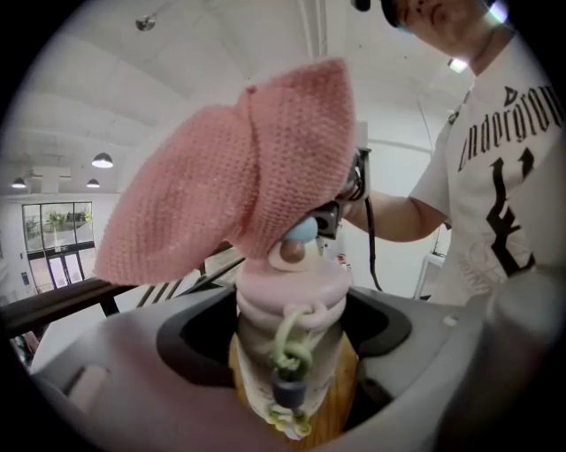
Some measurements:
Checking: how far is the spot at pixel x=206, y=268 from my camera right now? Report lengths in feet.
8 ft
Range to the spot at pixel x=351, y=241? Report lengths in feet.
7 ft
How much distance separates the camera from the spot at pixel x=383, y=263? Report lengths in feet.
5 ft
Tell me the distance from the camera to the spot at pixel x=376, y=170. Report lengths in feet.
4 ft
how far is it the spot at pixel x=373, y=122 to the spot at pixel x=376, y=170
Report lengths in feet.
2 ft
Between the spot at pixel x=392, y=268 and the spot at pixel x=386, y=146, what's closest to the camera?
the spot at pixel x=386, y=146
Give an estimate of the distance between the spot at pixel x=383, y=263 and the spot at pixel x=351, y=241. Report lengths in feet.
2 ft
